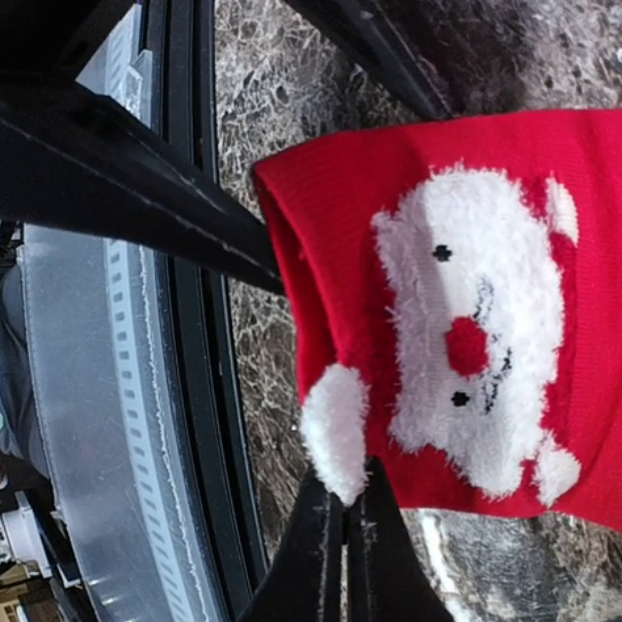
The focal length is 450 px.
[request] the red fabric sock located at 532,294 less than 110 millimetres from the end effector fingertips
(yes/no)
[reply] Yes.
